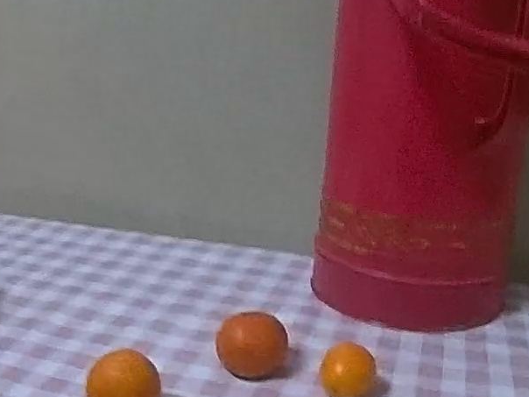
Question: Give your best guess for how wide the tangerine at (x=252, y=342) is.
(1) 4 cm
(2) 7 cm
Answer: 1

Question: Please tell me whether the tangerine at (x=252, y=342) or the small orange citrus at (x=121, y=385) is farther from the camera.
(1) the tangerine
(2) the small orange citrus
Answer: 1

